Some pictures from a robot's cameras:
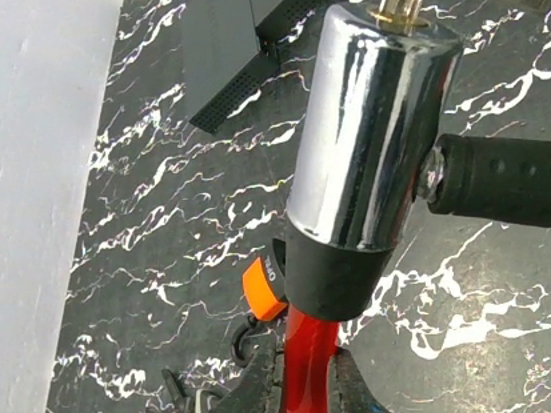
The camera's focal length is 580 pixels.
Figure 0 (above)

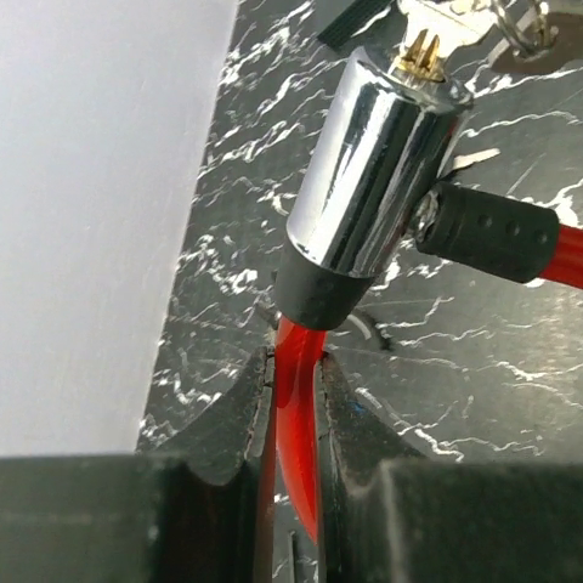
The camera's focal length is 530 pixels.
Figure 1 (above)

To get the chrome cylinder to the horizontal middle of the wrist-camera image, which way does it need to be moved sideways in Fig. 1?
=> left
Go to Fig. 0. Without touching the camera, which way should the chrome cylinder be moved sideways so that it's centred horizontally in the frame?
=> left
